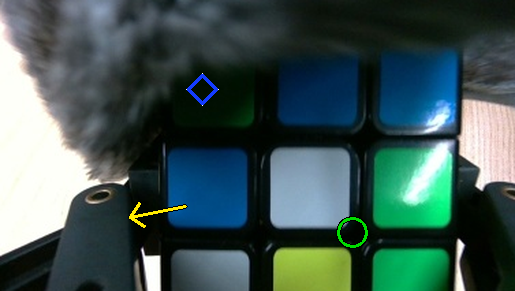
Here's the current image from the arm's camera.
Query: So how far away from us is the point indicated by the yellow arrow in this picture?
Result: 2.6 inches from the camera.
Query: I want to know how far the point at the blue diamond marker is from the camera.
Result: Approximately 2.7 inches.
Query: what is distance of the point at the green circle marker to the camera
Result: About 2.7 inches from the camera.
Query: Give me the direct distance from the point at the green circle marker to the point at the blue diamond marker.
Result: It's about 1.9 inches.
